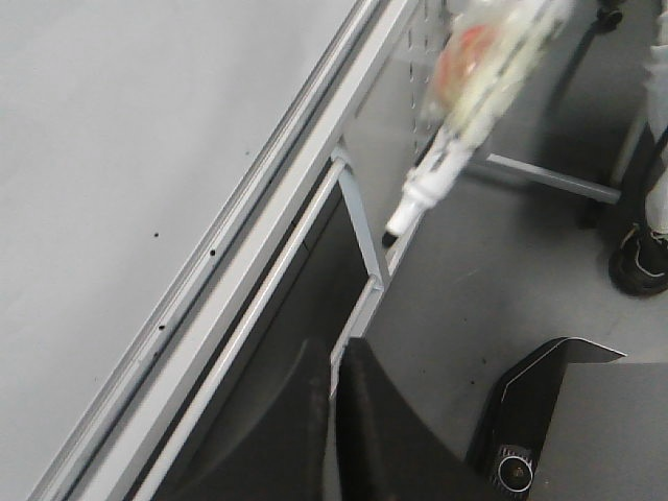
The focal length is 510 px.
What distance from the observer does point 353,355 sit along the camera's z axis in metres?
0.10

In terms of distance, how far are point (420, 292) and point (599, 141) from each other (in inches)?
20.47

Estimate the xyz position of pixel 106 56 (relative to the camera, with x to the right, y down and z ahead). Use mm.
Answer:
(-82, -62, 186)

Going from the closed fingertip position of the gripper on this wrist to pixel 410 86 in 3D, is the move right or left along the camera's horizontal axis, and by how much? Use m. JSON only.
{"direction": "right", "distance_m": 0.075}

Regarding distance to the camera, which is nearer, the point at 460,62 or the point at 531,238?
the point at 460,62

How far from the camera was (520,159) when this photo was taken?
1136 mm

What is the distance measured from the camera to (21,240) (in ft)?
0.60

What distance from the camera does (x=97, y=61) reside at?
0.18 m

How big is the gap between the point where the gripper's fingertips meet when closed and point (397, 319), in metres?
0.93

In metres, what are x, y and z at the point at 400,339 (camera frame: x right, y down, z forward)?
(0.129, 0.217, 1.013)

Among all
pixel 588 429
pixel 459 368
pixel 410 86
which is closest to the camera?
pixel 410 86

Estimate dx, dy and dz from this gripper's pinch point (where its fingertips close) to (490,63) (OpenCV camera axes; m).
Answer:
(0.048, -0.084, 0.043)

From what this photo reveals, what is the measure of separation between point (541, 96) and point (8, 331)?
4.024 feet

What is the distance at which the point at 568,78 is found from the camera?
121.5 cm

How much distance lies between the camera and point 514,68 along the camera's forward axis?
0.16 metres

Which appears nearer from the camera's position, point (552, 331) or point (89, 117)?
point (89, 117)

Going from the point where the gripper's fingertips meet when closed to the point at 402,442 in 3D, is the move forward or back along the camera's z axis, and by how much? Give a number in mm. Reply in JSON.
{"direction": "back", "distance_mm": 43}

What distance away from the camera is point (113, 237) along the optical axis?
8.69 inches

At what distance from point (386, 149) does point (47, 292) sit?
1.157 feet

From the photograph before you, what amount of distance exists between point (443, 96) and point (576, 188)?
0.97m

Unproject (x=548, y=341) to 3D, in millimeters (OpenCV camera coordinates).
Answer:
(390, 205, 947)

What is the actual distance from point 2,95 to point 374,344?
36.12 inches

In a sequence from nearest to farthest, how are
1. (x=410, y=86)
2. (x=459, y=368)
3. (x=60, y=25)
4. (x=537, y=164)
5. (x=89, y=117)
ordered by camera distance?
(x=60, y=25) → (x=89, y=117) → (x=410, y=86) → (x=459, y=368) → (x=537, y=164)

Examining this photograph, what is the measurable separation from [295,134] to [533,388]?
0.71 m

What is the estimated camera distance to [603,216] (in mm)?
1058

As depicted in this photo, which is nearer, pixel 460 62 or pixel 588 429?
pixel 460 62

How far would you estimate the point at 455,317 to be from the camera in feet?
3.33
